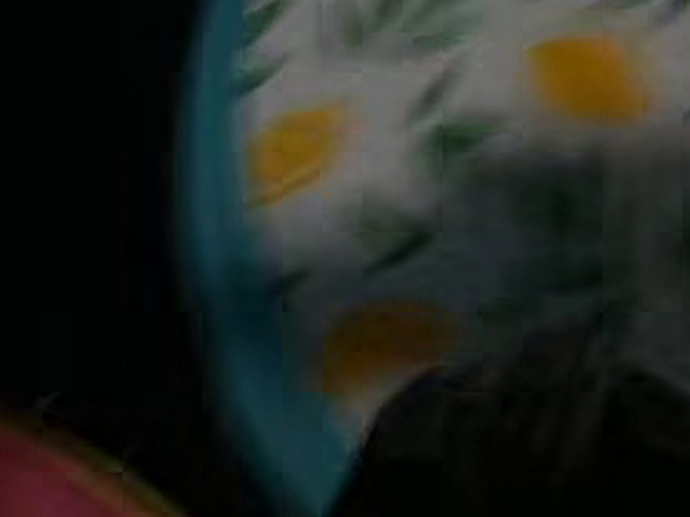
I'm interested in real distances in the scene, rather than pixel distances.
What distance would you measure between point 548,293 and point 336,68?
54mm

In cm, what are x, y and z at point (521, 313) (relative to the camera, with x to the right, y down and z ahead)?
(2.4, 0.7, 13.6)

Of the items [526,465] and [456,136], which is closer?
[526,465]

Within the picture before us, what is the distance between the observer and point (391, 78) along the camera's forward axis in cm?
16.2

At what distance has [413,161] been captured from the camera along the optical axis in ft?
0.498

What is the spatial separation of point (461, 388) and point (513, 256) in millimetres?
54

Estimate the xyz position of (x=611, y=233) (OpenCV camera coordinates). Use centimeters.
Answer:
(3.6, -0.3, 13.6)

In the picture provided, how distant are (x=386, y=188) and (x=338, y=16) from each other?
36mm

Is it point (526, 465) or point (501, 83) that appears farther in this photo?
point (501, 83)

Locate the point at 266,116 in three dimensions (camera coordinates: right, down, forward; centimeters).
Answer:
(-1.2, -2.3, 16.4)

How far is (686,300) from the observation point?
0.128 metres

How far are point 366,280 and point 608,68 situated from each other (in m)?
0.047

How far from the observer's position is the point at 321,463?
0.139 m

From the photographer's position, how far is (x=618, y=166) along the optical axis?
5.48 inches

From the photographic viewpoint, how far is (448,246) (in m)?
0.144

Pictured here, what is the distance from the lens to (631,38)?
0.490 ft

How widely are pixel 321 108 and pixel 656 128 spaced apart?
5.3cm

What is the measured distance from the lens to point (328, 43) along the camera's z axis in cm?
16.8

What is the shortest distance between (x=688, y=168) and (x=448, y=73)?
4.2 cm

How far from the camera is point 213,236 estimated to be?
156mm

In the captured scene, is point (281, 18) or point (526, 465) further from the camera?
point (281, 18)
